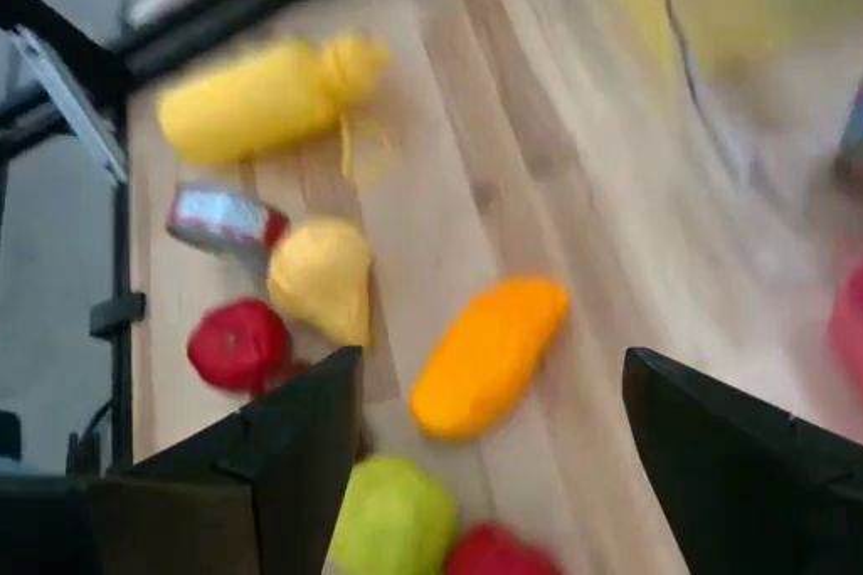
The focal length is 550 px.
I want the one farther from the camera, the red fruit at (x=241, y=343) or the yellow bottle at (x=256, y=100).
The farther one is the yellow bottle.
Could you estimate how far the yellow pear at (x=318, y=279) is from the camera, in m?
0.351 metres or so.
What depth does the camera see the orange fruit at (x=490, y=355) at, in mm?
The depth is 308 millimetres.
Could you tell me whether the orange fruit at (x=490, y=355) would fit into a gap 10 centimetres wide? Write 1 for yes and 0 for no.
1
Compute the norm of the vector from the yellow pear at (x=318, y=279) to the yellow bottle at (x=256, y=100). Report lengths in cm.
roughly 17.5 centimetres
